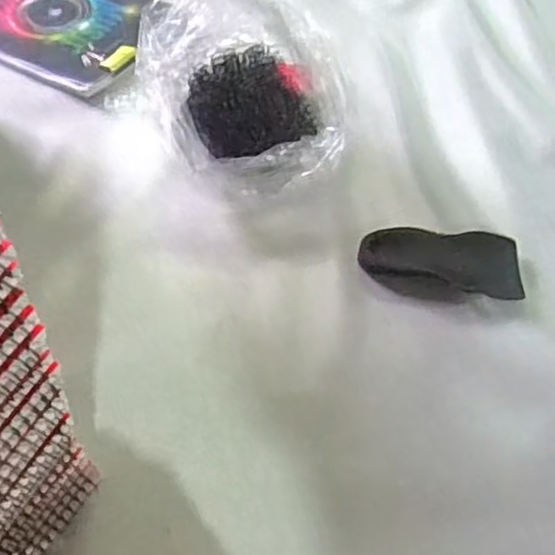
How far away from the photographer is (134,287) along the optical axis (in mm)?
488

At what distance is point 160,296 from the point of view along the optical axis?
0.48 m

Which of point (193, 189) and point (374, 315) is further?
point (193, 189)

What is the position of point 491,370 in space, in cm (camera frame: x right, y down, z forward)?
(14.6, 6.4, 46.6)

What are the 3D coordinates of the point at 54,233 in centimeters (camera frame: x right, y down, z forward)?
(-16.8, -3.3, 50.8)

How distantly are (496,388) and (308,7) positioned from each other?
0.44 metres

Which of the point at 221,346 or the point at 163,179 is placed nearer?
the point at 221,346

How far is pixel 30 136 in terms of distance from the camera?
55.8 centimetres

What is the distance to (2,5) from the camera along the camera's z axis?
2.147 feet

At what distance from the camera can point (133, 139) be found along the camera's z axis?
22.07 inches

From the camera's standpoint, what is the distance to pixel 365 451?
424 millimetres

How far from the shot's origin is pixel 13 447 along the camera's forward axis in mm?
289

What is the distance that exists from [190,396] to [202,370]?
0.02m

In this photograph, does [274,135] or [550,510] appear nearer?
[550,510]

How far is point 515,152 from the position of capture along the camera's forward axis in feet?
1.94

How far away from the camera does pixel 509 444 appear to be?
1.428 ft

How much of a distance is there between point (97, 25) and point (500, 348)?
466 mm

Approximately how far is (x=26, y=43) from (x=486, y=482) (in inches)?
21.14

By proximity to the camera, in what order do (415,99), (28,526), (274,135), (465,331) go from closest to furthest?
(28,526)
(465,331)
(274,135)
(415,99)

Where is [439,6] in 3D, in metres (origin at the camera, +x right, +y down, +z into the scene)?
(0.163, -0.273, 0.692)

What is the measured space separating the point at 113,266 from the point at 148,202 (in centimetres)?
6.5

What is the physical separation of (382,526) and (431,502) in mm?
36

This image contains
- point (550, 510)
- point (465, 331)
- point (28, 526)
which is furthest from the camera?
point (465, 331)
